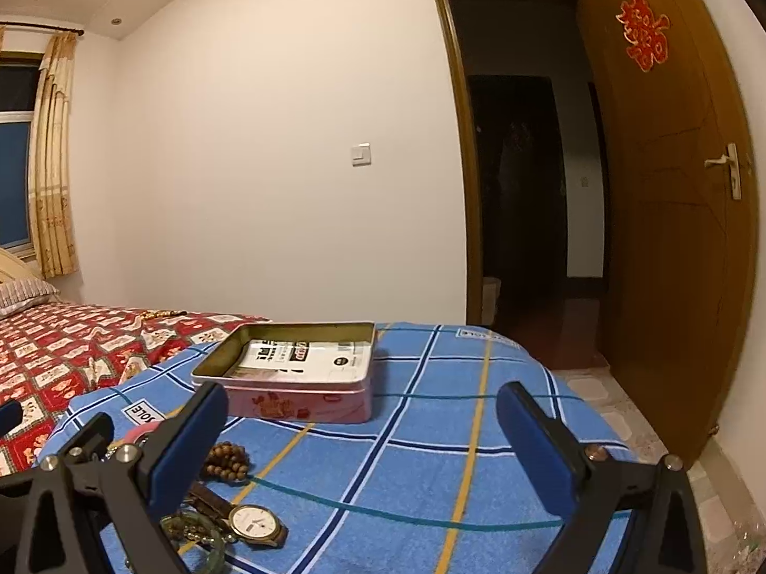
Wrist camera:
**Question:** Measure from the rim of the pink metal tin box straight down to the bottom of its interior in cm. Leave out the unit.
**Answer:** 4.2

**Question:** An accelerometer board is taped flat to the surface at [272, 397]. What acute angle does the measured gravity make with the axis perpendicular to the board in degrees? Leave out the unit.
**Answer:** 88

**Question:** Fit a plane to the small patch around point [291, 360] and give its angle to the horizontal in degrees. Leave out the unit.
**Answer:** 11

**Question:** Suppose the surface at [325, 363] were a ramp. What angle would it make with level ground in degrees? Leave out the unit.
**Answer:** 7

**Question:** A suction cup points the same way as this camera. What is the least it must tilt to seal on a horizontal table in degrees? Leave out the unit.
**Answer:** 75

